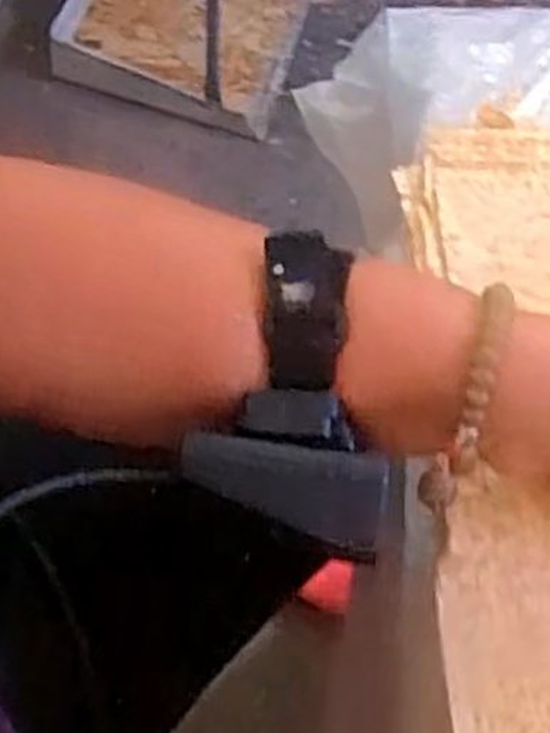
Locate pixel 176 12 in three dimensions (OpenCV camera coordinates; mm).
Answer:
(-136, -489, 1336)

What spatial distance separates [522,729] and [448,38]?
0.373 meters

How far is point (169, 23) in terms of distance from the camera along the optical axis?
4.316ft

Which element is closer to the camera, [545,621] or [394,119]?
[545,621]

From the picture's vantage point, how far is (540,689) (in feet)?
1.175

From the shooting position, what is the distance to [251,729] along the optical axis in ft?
2.845

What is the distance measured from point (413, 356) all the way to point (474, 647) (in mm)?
99

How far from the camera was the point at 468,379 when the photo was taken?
0.340 metres

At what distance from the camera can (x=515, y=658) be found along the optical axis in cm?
36.1

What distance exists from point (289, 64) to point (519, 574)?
98.6 cm

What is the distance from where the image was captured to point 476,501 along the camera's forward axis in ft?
1.227

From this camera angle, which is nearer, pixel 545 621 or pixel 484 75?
pixel 545 621

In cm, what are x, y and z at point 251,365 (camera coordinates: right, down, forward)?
(-0.8, -0.1, 35.3)

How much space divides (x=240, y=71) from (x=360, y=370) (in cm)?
95.8

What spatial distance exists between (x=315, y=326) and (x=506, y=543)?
0.335 ft

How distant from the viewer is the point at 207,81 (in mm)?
1145

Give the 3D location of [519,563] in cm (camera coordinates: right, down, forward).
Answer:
(8.4, 6.6, 36.9)

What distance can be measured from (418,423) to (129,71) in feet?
3.158

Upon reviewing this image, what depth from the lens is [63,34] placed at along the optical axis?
124.4 centimetres

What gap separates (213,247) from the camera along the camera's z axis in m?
0.353
